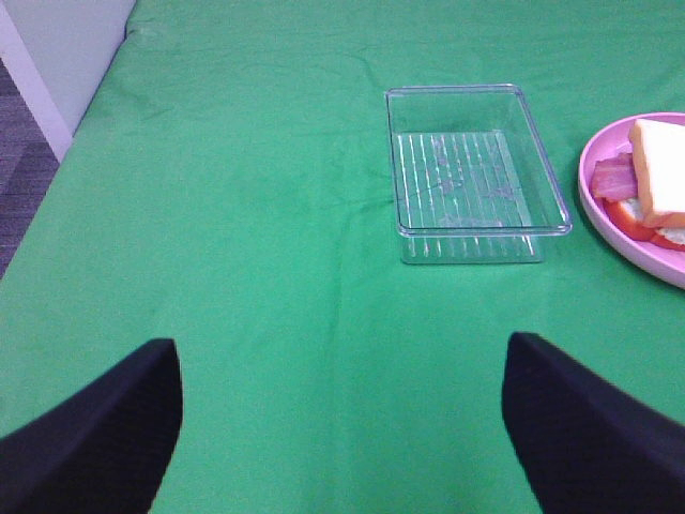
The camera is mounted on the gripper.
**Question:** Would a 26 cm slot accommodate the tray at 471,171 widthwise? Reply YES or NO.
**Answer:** YES.

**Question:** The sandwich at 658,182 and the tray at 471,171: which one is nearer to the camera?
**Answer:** The sandwich is closer to the camera.

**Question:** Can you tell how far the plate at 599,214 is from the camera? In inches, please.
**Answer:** Somewhere near 17.2 in.

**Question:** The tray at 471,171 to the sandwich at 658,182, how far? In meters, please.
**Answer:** Looks like 0.156 m.

